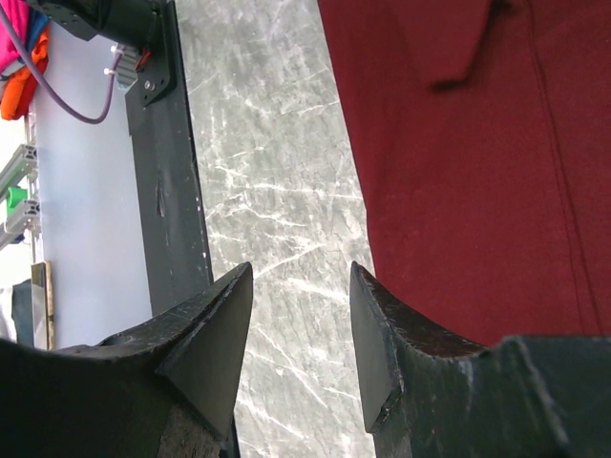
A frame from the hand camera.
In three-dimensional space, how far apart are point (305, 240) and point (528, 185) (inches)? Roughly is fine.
7 inches
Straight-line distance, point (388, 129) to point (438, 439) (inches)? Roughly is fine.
10 inches
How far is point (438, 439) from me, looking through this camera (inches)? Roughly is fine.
2 inches
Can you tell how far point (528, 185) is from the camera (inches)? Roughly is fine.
9 inches
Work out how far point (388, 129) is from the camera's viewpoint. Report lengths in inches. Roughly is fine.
11 inches
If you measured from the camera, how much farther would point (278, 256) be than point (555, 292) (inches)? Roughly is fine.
5 inches
